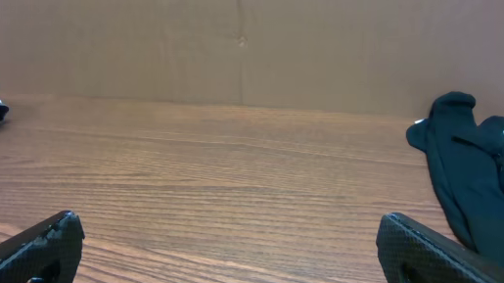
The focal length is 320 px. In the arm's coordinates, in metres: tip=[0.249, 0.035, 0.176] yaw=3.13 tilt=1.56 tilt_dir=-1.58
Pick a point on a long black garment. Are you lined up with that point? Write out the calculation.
Long black garment: at (491, 229)
Where the gripper would land if lowered vertically: below the image
Offset right in the image ≈ 0.253 m
Offset up in the image ≈ 0.160 m
Image right, in the arm's axes = (cos(yaw), sin(yaw)) = (cos(3.13), sin(3.13)) = (-1.000, 0.012)
Image up, in the arm's axes = (-sin(yaw), cos(yaw)) = (-0.012, -1.000)
Move = offset right × image right + offset up × image up = 0.253 × (-1.000, 0.012) + 0.160 × (-0.012, -1.000) = (-0.255, -0.157) m
Target = tip + move = (0.249, 0.035) + (-0.255, -0.157) = (-0.006, -0.122) m
Length of the move = √((-0.255)² + (-0.157)²) = 0.299 m
Lined up (within 0.02 m)? 0.299 ≥ 0.02, so no
